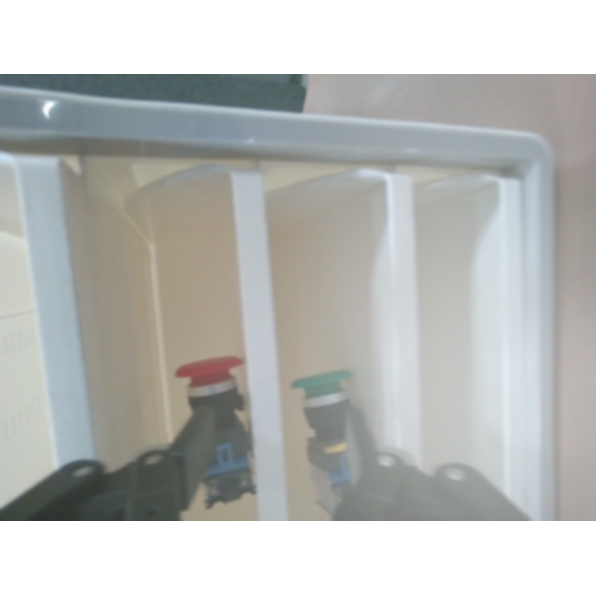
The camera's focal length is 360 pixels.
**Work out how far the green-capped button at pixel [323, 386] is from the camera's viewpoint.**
around 22.1 cm

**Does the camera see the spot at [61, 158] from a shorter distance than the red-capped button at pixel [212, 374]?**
yes

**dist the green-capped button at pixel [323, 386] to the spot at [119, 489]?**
around 13.3 cm

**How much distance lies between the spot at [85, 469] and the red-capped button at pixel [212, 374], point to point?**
around 10.6 cm

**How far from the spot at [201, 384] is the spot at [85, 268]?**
around 10.2 cm

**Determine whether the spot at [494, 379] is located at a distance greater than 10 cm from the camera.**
yes

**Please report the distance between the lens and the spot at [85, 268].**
around 12.6 cm

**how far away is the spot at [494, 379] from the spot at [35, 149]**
around 22.8 cm

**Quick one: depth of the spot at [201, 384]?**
around 20.7 cm

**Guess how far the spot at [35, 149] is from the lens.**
around 11.5 cm

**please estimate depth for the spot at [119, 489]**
around 10.6 cm

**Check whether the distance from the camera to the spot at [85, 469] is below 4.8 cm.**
no

